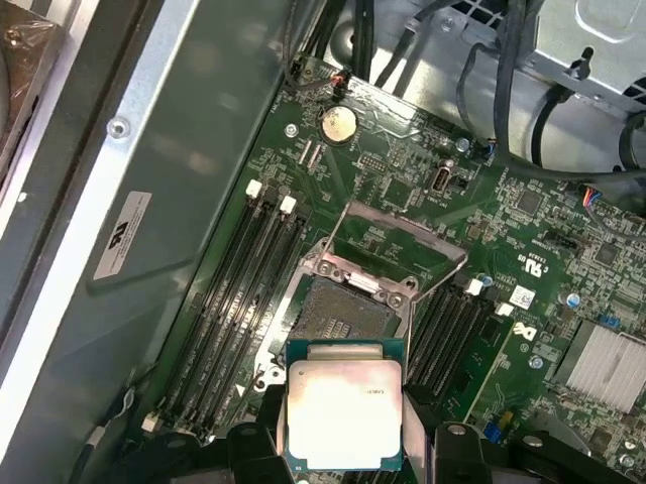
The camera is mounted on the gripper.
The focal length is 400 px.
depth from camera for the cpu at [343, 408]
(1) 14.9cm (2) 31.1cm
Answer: 1
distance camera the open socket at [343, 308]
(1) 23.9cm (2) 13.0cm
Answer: 1
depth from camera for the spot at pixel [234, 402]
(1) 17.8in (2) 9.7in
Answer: 2
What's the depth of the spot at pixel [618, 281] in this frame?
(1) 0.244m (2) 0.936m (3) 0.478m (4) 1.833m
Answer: 1
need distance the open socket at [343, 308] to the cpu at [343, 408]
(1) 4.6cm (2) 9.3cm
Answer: 2
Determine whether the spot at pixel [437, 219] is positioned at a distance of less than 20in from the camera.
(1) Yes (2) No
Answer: 1
